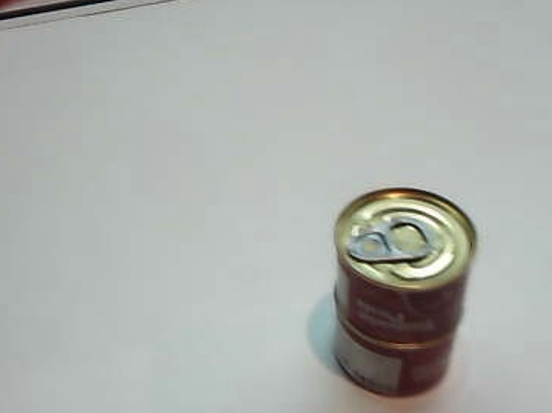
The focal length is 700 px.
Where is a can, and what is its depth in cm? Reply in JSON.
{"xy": [405, 241], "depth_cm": 26.4}
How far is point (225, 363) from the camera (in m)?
0.315
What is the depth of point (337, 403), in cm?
29.8
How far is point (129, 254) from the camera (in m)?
0.366
